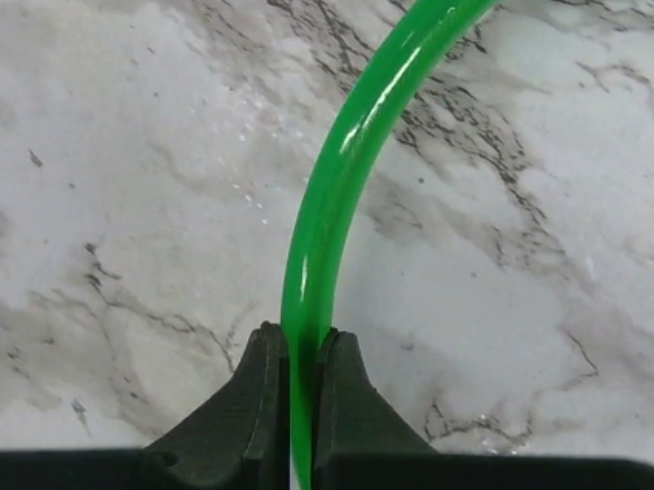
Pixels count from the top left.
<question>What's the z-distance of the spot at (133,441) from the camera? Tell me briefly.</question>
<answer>Approximately 19.7 cm.</answer>
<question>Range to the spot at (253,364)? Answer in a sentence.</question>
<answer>Its depth is about 11.5 cm.</answer>
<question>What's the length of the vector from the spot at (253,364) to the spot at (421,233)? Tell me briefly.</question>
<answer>roughly 8.0 cm</answer>
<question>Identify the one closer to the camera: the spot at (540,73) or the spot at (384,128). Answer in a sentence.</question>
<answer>It looks like the spot at (384,128) is nearer.</answer>
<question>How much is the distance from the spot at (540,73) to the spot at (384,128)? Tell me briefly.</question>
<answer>Just about 5.6 cm.</answer>
